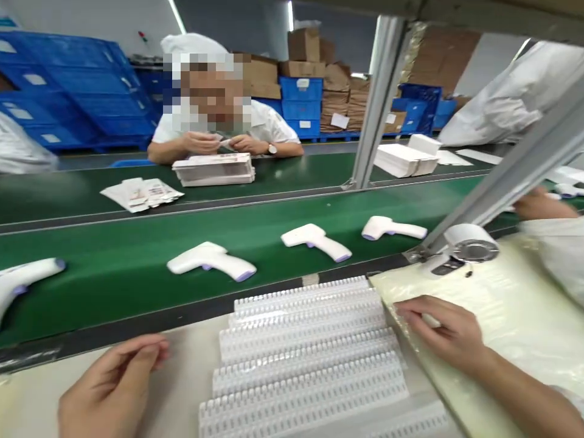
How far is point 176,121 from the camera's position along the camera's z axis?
0.904 meters

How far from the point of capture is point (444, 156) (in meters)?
0.784

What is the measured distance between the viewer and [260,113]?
76.5 cm

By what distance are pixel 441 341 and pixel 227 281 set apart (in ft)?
1.125

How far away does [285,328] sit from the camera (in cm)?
28.0

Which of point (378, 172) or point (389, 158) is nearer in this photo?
point (389, 158)

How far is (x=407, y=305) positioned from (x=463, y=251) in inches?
4.76

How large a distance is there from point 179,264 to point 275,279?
0.177 m

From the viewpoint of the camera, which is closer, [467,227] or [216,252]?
[467,227]

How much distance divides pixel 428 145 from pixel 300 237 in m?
0.724

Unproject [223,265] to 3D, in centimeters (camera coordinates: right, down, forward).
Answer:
(-11.9, 11.2, 38.2)

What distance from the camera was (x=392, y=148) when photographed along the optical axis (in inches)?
26.00

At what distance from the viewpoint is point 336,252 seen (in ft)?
1.239

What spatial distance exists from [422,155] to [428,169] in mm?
70

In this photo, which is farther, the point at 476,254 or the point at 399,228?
the point at 399,228

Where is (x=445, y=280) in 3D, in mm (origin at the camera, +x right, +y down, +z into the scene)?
(280, 151, 301)

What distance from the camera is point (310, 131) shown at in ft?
8.593

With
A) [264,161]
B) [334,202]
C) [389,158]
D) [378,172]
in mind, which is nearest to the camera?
[334,202]

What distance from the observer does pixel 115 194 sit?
0.612m

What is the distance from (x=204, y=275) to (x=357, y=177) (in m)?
0.496

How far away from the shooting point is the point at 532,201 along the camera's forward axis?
289 mm

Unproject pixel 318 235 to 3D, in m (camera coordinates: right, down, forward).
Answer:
(0.062, 0.049, 0.414)

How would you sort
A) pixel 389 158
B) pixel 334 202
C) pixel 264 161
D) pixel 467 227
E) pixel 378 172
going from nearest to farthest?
pixel 467 227 → pixel 334 202 → pixel 389 158 → pixel 378 172 → pixel 264 161
